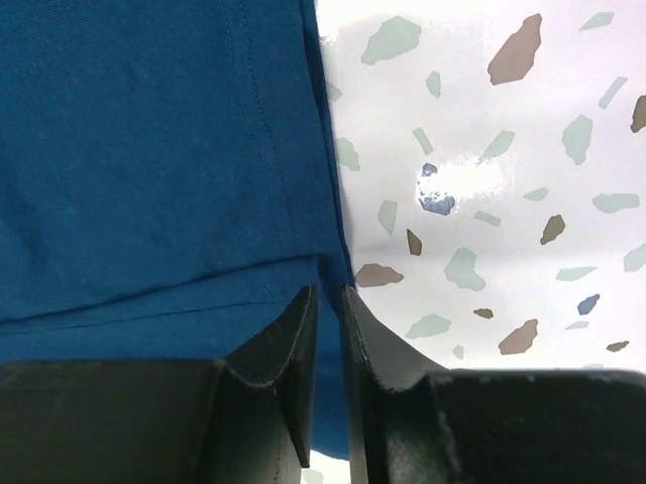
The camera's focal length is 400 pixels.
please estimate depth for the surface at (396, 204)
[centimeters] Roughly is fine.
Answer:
I'd estimate 16cm.
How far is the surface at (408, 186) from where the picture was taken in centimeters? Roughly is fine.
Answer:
The depth is 15cm.
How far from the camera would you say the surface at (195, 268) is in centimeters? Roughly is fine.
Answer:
About 18cm from the camera.
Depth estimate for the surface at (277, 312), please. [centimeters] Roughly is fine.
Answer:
18cm or so.
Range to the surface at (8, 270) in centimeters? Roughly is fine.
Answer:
Approximately 19cm.
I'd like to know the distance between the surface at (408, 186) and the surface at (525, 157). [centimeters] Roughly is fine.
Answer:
Roughly 4cm.
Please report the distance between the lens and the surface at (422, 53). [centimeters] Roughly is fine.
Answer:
Its depth is about 13cm.
